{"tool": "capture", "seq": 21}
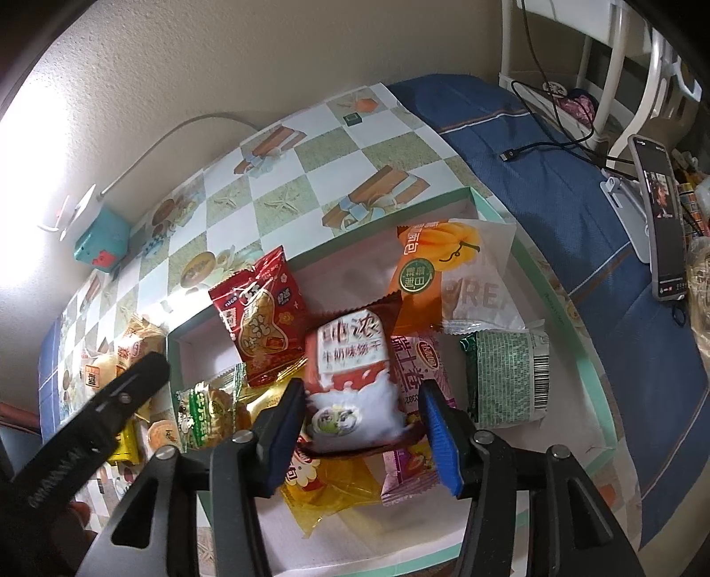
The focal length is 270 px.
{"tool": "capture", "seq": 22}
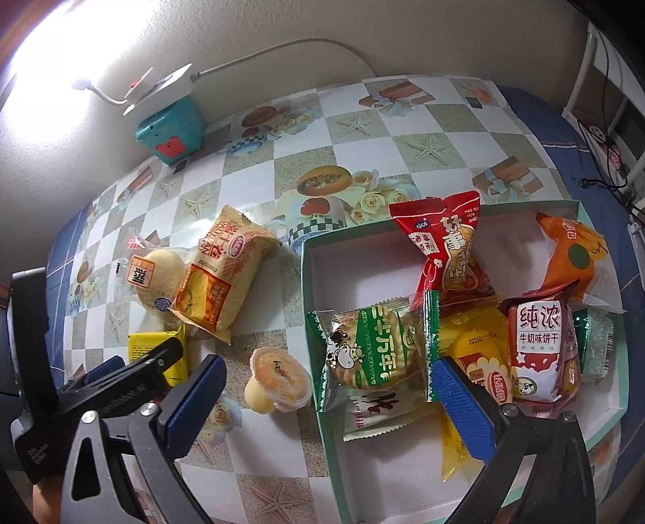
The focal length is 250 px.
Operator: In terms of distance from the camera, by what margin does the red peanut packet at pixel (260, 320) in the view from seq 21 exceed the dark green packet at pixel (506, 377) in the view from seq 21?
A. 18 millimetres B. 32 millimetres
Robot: B. 32 millimetres
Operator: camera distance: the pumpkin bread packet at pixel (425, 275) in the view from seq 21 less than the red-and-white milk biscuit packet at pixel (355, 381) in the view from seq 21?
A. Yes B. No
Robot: B. No
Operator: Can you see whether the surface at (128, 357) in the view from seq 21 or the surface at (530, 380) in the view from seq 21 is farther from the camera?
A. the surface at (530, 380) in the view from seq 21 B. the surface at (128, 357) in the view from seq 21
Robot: B. the surface at (128, 357) in the view from seq 21
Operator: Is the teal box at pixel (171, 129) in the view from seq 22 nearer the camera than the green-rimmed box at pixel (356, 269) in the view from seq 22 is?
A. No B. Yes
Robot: A. No
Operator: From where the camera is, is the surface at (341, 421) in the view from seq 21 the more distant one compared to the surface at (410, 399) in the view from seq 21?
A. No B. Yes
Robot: A. No
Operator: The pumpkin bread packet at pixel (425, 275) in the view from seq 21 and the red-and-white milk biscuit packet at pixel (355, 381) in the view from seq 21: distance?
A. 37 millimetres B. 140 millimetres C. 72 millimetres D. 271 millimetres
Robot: C. 72 millimetres
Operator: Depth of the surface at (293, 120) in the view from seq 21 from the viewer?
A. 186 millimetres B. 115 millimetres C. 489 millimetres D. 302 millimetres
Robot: D. 302 millimetres
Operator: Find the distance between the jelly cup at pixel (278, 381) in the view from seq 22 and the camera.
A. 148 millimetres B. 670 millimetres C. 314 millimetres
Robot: A. 148 millimetres
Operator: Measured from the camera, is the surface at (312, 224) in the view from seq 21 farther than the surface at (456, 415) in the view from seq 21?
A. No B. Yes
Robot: B. Yes
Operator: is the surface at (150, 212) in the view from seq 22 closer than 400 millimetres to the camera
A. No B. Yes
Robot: B. Yes
